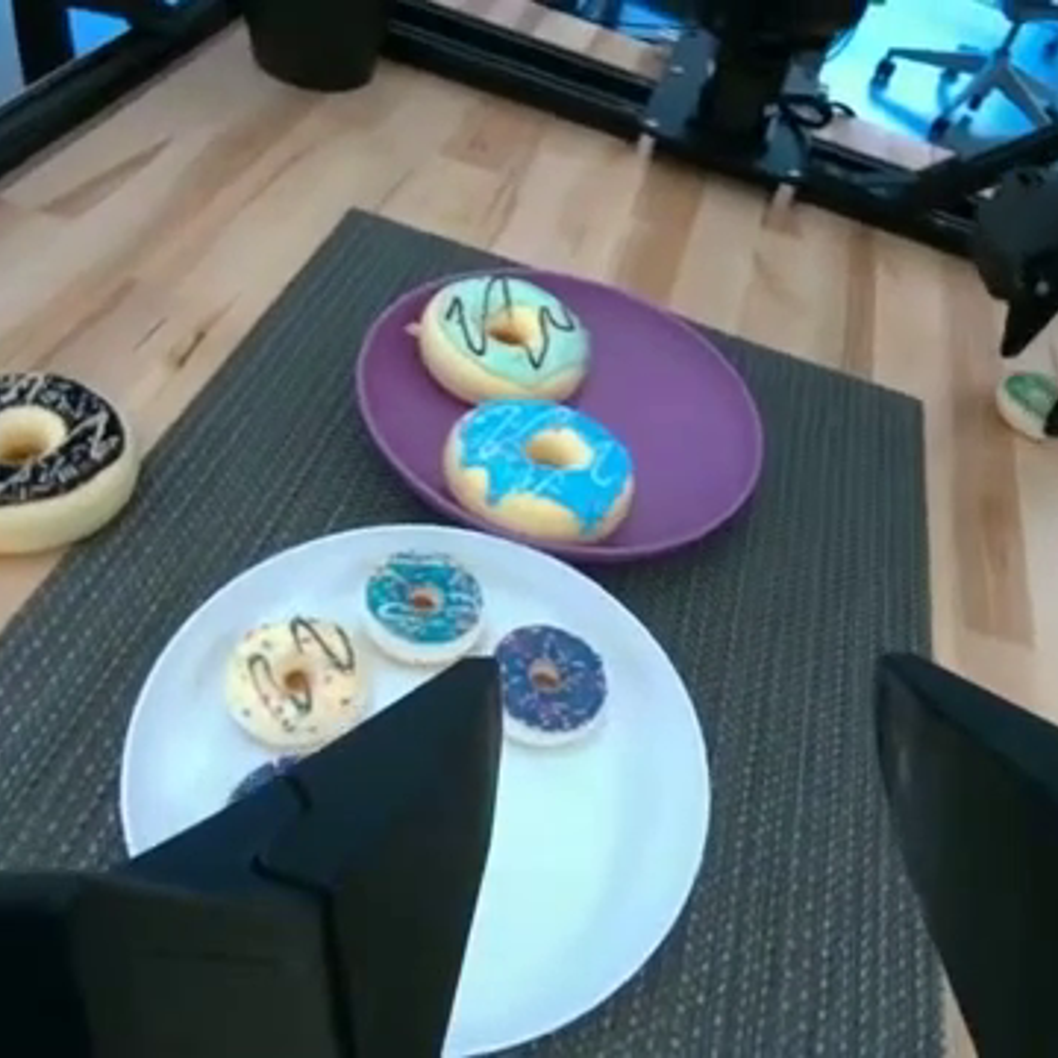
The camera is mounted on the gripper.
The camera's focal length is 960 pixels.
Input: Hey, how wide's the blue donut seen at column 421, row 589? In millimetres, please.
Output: 44 millimetres
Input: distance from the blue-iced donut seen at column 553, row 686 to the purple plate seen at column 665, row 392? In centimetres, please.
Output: 20.8 centimetres
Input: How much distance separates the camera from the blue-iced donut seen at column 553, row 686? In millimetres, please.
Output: 359 millimetres
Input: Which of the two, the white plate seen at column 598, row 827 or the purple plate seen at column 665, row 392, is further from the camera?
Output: The purple plate
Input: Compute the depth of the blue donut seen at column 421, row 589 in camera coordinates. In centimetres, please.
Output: 37.2 centimetres
